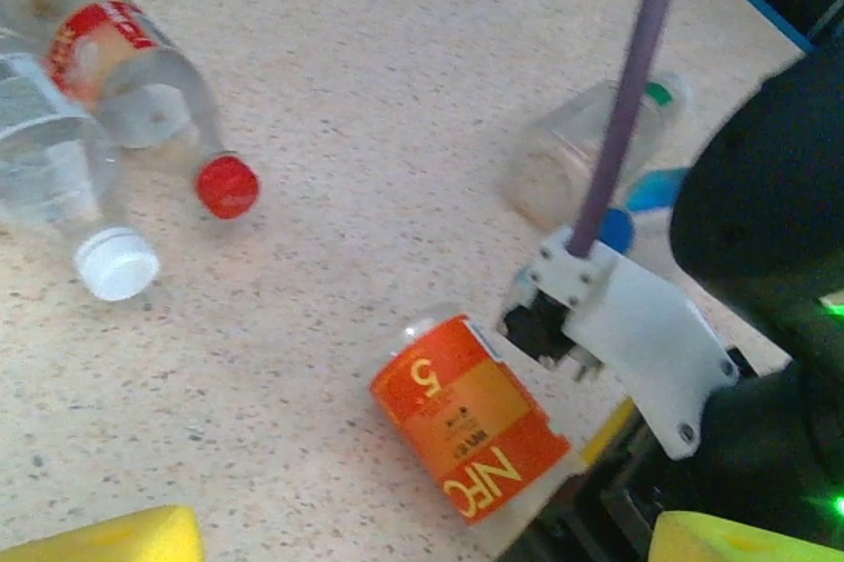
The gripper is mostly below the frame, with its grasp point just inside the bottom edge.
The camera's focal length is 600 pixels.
How far away along the pointing direction is the red cap from the gripper fingertips (centimeters)? Just the number. -> 22.6
How much farther forward along the tool axis is the pink-labelled bottle at (110, 54) than the fingertips (centimeters)? Just the number. -> 25.6
What's the planar correction from the current tool axis to the red cap (centimeters)? -> left by 10.0 and up by 0.1
To grab the pink-labelled bottle at (110, 54), do I steer left or right? -> left
What's the image-vertical offset of the pink-labelled bottle at (110, 54) from the gripper's line in the wrist camera (centimeters)? -> up by 5.7
